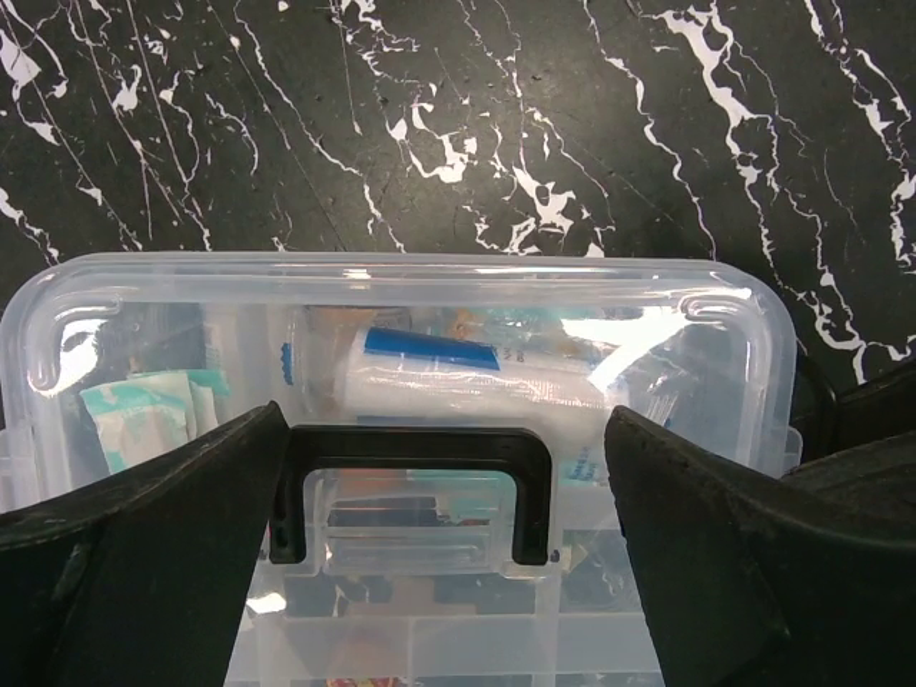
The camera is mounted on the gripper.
The medicine kit at pixel x=132, y=354 would fall on which page of a book spread, right or left, if the image is printed as-is?
(1) right (2) left
(2)
Suppose someone mistakenly exchanged the positions of the medicine kit at pixel x=132, y=354 and the dark handle at pixel x=513, y=451. Would the medicine kit at pixel x=132, y=354 end up on the left or right of the dark handle at pixel x=513, y=451 from this camera's view?
(1) right (2) left
(1)
